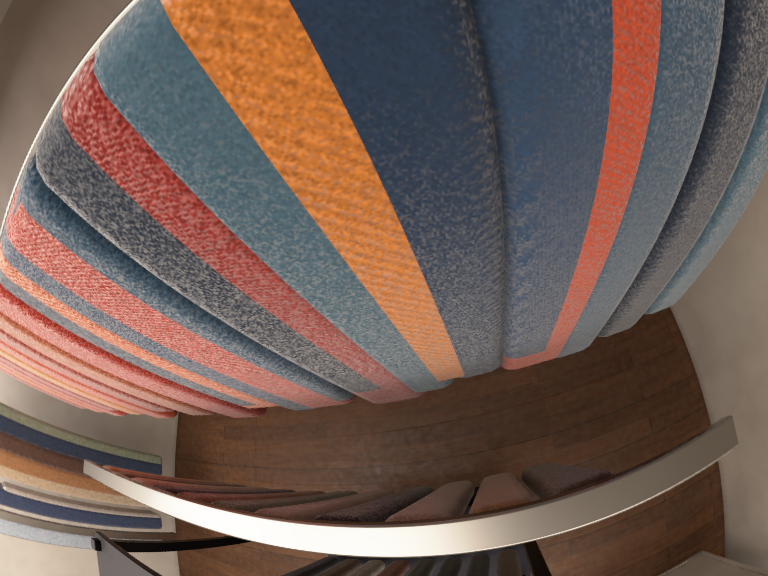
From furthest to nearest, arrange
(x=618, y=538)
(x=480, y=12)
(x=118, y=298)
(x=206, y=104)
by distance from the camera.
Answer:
(x=618, y=538), (x=118, y=298), (x=206, y=104), (x=480, y=12)

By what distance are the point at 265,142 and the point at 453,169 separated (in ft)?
0.420

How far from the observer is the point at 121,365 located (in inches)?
19.22

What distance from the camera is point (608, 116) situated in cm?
15.8

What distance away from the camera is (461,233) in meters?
0.259

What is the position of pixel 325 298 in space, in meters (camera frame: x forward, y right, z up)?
(0.326, -0.063, -0.011)

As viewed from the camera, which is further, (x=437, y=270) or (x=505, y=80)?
(x=437, y=270)

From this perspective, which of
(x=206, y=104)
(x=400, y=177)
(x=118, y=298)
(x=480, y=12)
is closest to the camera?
(x=480, y=12)

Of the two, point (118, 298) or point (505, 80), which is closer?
point (505, 80)

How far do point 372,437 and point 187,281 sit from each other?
1.950 meters

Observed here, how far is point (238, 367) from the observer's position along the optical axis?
49.0 centimetres

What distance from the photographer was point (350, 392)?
71.0cm

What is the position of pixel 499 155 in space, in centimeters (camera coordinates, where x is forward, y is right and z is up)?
(20.8, 8.8, 10.1)

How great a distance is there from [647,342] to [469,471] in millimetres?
1491

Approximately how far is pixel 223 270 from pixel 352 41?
229mm

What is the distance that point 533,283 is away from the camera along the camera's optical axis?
0.341 metres

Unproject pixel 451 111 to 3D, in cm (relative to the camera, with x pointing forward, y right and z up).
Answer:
(16.4, 4.1, 10.8)

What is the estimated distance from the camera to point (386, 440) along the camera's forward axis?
1.888m

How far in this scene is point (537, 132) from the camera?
0.176 metres

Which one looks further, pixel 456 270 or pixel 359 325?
pixel 359 325

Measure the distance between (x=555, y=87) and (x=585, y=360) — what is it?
80.78 inches

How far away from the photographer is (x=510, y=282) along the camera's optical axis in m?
0.353

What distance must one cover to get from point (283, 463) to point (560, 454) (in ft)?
6.403
